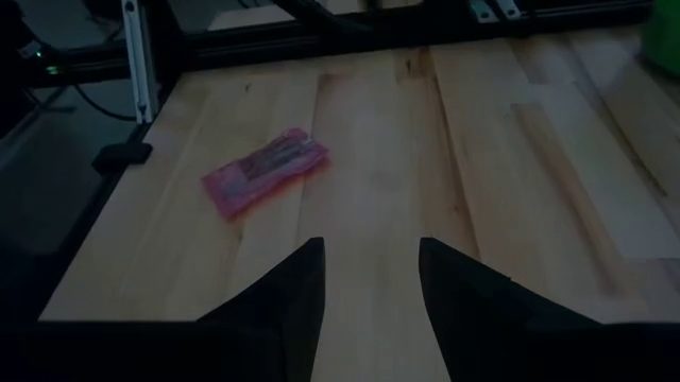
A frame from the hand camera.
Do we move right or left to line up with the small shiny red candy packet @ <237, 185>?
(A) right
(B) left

(B) left

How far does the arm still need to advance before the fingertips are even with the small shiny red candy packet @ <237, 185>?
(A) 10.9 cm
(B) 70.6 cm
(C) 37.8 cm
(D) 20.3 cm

(D) 20.3 cm

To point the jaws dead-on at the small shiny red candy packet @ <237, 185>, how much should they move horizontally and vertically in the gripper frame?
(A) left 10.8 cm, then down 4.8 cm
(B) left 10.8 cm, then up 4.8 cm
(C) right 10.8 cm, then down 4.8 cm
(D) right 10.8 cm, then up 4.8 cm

(A) left 10.8 cm, then down 4.8 cm

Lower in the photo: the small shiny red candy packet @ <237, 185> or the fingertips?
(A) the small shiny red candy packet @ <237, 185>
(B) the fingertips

(B) the fingertips

